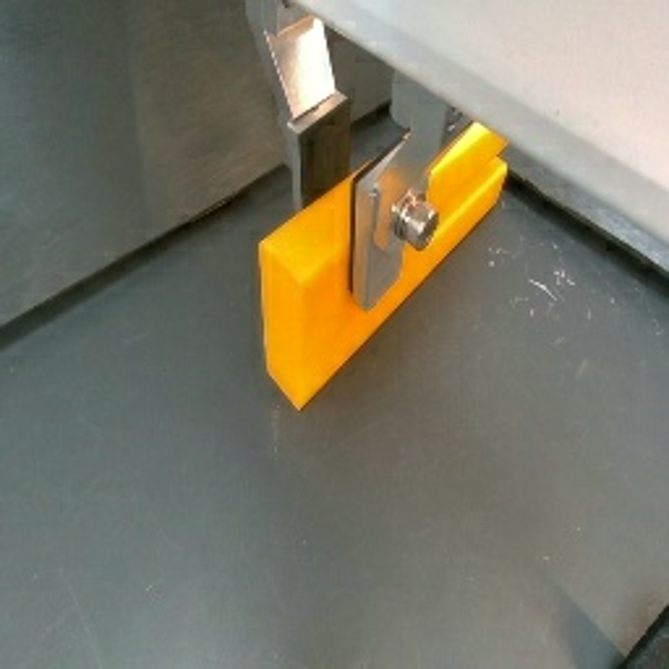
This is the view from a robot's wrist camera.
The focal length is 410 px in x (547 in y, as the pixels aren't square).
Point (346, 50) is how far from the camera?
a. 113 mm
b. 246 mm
b. 246 mm
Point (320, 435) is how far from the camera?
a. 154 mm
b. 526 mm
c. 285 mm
a. 154 mm
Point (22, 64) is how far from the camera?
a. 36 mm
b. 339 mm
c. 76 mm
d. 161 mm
d. 161 mm
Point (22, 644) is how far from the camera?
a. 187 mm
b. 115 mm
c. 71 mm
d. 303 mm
b. 115 mm
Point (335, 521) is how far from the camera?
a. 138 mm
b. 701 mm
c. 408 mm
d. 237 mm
a. 138 mm
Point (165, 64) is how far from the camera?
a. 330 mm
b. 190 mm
b. 190 mm
